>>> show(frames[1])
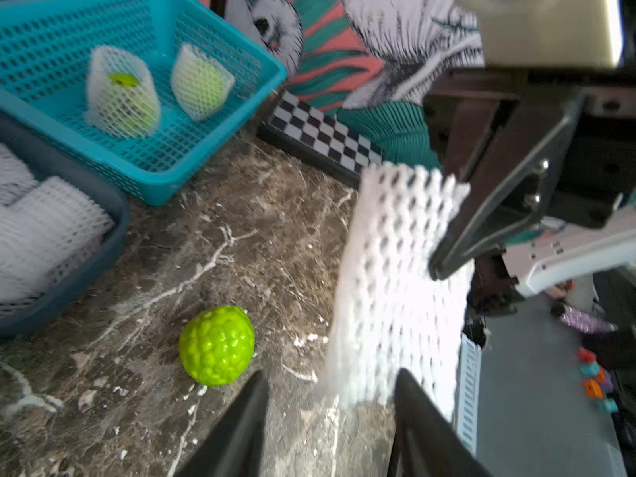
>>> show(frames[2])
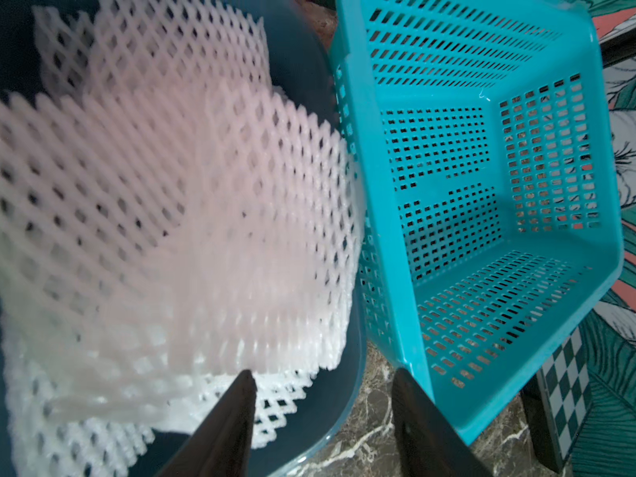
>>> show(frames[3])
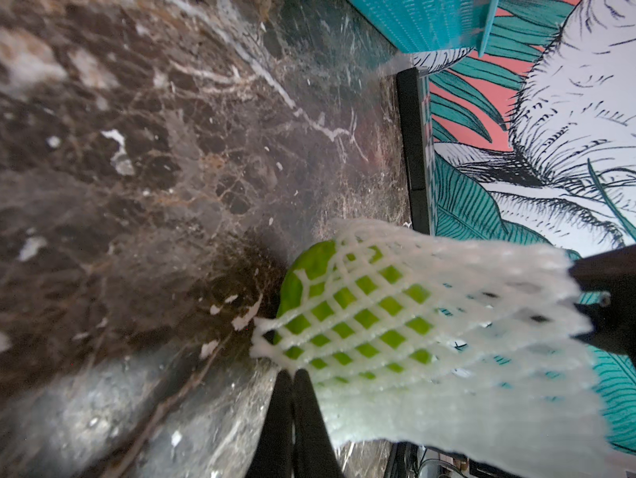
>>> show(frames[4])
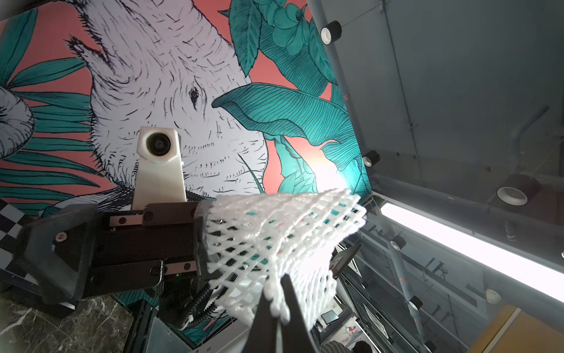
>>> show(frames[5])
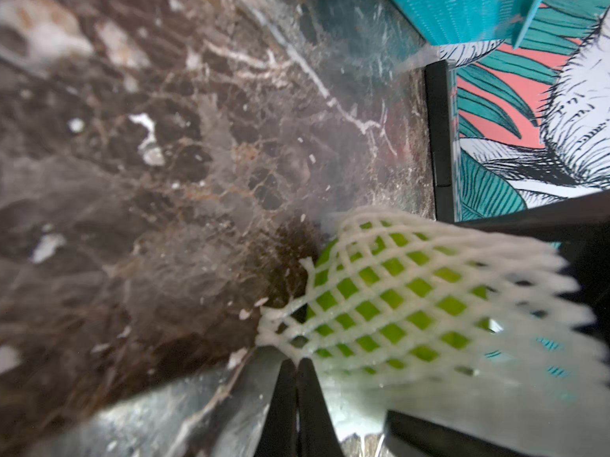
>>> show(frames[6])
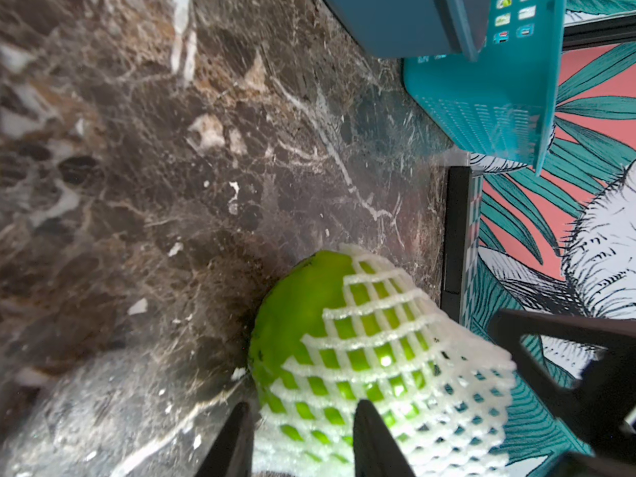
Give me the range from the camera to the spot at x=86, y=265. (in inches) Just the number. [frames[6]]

3.5

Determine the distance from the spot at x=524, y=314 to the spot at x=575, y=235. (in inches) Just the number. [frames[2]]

6.8

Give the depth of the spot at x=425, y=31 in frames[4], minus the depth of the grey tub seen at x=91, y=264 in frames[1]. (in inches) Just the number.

68.5

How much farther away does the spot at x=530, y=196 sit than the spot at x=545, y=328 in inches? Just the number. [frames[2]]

5.3

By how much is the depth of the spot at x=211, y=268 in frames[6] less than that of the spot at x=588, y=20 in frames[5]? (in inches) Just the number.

13.0

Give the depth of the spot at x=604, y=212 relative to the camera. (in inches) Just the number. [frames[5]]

4.1

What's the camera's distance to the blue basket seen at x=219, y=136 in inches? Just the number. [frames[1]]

13.6

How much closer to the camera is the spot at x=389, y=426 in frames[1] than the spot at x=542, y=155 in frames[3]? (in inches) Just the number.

7.2

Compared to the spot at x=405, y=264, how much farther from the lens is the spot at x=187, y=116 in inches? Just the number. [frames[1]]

14.2

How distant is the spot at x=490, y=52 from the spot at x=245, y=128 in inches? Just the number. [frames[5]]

26.0

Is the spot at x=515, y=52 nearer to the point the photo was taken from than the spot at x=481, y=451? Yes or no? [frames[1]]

Yes

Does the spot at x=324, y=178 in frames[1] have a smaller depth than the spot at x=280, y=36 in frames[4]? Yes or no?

Yes

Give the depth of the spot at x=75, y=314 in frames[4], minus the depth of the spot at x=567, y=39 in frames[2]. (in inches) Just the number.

6.2

